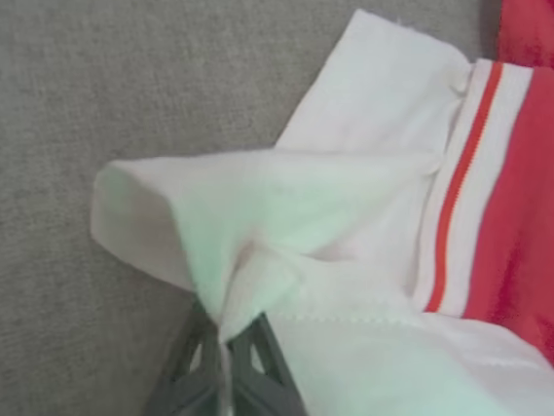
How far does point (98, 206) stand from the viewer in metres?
0.108

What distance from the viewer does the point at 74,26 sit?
12.2cm

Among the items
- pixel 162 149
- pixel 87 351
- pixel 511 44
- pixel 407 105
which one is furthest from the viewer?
pixel 511 44

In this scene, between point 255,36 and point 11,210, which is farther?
point 255,36

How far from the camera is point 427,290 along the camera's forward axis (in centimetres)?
12.8

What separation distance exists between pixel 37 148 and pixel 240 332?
6.5 cm

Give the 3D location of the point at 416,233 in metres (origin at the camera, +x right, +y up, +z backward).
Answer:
(0.037, -0.007, -0.135)

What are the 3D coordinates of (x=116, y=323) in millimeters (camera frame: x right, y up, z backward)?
(-37, -26, -104)

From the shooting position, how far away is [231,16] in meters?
0.144

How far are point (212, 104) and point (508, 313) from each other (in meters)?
0.096

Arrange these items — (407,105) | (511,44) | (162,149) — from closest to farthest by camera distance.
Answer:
(162,149) < (407,105) < (511,44)

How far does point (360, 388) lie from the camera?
0.298ft

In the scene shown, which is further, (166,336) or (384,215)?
(384,215)

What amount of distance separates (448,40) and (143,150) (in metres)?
0.125

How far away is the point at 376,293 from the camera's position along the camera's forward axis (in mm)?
109

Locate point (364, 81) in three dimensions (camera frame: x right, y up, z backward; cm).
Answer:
(2.5, 3.7, -14.9)

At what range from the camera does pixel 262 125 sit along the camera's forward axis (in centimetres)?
13.7

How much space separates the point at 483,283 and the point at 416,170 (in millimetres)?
36

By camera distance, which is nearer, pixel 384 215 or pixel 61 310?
pixel 61 310

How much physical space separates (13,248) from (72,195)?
0.059 ft

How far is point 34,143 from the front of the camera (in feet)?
0.357

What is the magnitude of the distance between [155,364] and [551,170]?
0.126 meters

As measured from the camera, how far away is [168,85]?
0.128 m
